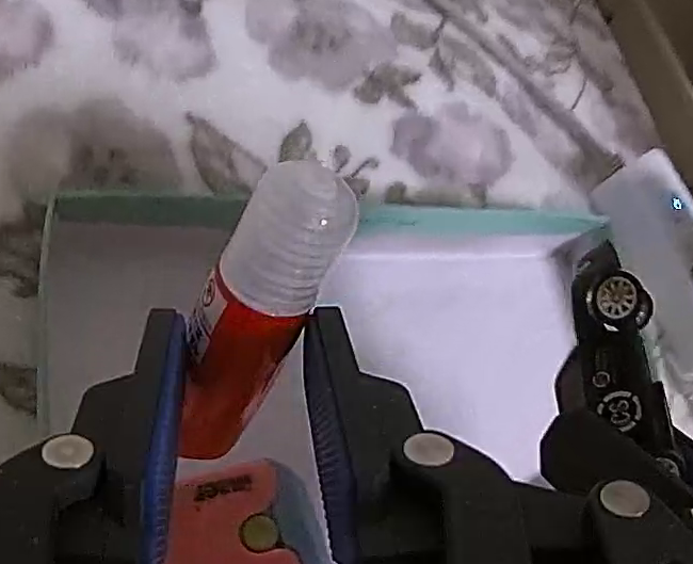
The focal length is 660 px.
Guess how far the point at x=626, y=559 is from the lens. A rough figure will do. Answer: 0.07 m
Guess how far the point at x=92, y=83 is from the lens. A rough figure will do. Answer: 0.21 m
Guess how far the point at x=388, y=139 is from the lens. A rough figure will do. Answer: 0.27 m
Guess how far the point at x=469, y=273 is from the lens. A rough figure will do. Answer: 0.26 m
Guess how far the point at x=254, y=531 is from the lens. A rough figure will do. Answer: 0.16 m
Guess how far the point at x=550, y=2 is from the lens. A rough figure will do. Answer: 0.39 m
